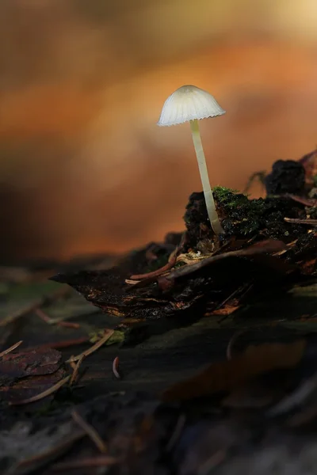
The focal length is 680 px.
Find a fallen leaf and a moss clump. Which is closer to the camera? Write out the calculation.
Fallen leaf: at (236, 370), depth ≈ 9.6 cm
Moss clump: at (242, 217), depth ≈ 12.8 cm
Depths: 9.6 < 12.8
Closer to the camera: fallen leaf
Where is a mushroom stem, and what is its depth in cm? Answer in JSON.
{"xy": [205, 178], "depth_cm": 12.8}
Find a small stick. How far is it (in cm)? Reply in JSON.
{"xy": [85, 463], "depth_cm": 9.3}
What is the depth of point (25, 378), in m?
0.117
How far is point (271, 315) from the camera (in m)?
0.119
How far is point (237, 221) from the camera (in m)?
0.128
